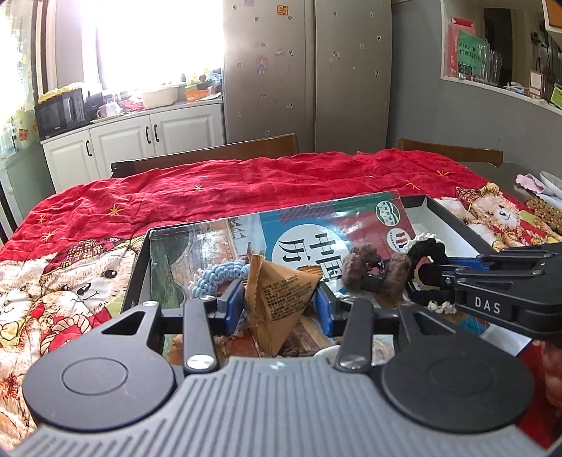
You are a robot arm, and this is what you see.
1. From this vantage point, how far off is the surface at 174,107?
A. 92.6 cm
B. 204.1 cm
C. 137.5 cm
C.
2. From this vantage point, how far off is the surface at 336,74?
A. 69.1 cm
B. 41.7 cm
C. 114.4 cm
C.
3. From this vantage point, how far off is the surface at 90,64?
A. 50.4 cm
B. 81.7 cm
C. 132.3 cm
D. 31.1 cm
C.
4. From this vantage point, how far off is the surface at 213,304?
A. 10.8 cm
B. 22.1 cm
A.
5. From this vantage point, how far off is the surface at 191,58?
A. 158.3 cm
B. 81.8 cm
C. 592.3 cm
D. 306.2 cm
A.
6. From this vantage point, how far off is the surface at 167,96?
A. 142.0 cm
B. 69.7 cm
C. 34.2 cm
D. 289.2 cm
A.
